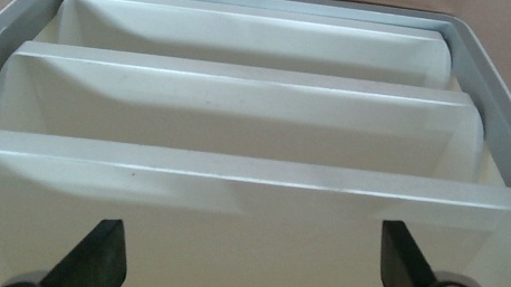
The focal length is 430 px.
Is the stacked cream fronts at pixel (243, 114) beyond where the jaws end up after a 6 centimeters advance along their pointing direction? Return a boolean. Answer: True
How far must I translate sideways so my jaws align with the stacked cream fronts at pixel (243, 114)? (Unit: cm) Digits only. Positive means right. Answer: -1.1
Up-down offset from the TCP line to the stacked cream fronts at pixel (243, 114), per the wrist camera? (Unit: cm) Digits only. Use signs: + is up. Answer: 3.6
